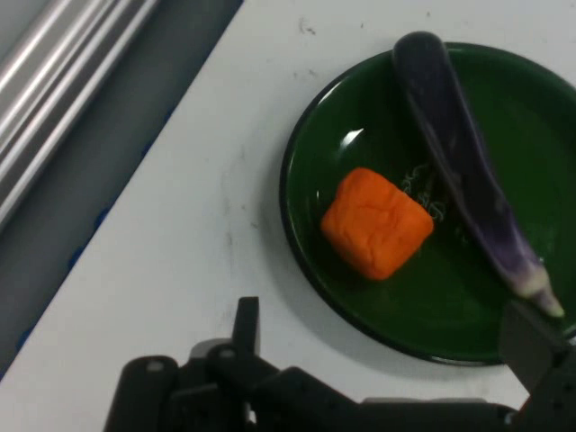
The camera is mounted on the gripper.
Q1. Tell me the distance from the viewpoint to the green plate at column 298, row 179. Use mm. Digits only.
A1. 368

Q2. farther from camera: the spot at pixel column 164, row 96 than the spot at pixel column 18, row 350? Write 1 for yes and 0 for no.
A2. 1

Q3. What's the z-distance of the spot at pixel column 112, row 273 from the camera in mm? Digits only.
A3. 377

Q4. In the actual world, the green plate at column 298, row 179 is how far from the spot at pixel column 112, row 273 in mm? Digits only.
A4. 144

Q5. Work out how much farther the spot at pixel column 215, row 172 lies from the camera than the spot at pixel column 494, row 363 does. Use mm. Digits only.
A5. 91

